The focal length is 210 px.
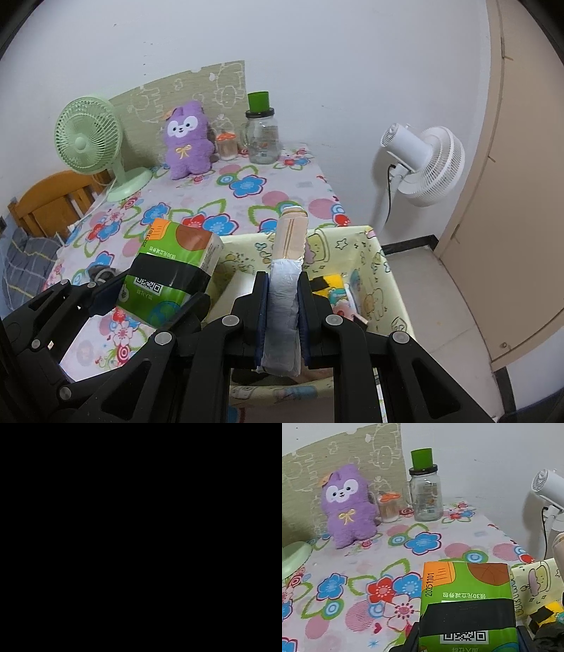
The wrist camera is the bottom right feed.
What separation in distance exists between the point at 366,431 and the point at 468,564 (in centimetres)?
57.7

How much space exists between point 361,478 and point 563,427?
78.1cm

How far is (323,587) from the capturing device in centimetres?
40.8

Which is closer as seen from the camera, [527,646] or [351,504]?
[527,646]

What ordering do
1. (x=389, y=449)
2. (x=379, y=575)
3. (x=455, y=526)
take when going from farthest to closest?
(x=389, y=449) → (x=455, y=526) → (x=379, y=575)

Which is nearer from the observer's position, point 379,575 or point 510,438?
point 379,575

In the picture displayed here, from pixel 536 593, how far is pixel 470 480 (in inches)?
21.49

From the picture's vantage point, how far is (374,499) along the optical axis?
2.083 feet

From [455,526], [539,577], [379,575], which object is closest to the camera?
[539,577]

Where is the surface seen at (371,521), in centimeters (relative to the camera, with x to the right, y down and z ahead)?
(-13.6, -4.5, 54.6)

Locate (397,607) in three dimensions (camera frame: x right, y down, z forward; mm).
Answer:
(-42, 109, 323)

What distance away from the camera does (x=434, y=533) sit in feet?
1.659

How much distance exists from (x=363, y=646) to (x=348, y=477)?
0.440 m

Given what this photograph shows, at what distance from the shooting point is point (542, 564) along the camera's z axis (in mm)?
207

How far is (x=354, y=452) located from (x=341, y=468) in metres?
0.058

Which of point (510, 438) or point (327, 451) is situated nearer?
point (327, 451)

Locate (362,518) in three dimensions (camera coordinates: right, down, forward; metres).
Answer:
(-0.155, -0.051, 0.530)

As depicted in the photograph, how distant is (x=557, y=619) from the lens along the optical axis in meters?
0.205

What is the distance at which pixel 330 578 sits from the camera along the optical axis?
1.404ft

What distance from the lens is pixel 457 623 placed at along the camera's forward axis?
0.320 ft

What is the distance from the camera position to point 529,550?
3.007 ft

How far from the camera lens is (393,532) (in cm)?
54.9

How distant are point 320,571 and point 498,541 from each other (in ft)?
1.347
